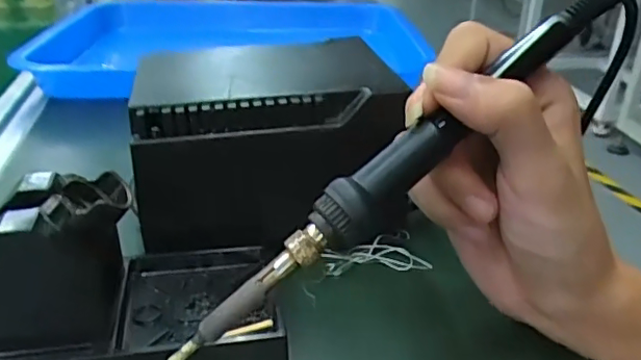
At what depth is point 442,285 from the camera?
0.296 meters

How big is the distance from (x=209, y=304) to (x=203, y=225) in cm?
4.4

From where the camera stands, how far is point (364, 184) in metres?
0.210

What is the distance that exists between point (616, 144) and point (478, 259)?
2267 mm

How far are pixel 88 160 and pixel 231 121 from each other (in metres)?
0.324

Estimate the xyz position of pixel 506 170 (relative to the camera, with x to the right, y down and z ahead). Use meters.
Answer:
(0.065, -0.003, 0.210)

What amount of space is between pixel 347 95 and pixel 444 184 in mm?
89

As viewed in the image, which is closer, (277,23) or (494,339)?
(494,339)

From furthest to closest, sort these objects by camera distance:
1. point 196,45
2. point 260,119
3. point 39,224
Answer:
1. point 196,45
2. point 260,119
3. point 39,224

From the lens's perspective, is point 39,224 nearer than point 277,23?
Yes

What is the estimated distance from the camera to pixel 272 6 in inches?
29.61

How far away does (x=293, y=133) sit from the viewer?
0.292 m

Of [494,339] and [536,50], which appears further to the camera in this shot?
[494,339]

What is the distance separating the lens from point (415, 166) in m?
0.215

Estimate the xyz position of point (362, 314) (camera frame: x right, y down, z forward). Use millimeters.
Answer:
(20, 65, 289)

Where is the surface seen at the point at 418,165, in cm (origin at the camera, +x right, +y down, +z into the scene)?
(3.5, -0.5, 21.4)

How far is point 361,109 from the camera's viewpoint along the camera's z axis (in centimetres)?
29.3

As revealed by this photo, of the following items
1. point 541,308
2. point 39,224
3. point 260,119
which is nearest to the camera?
point 39,224

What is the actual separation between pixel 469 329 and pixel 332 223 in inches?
4.17

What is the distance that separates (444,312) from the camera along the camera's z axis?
281mm

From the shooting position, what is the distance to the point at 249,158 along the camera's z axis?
0.294 m

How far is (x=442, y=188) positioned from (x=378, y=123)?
0.242 feet

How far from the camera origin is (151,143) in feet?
0.927
